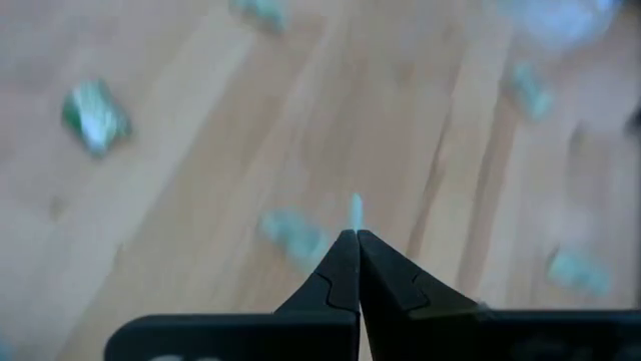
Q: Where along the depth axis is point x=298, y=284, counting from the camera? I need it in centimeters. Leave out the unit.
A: 23.1
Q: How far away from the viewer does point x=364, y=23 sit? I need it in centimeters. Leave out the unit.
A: 32.3
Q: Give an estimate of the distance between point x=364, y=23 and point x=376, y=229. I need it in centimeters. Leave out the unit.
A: 20.6
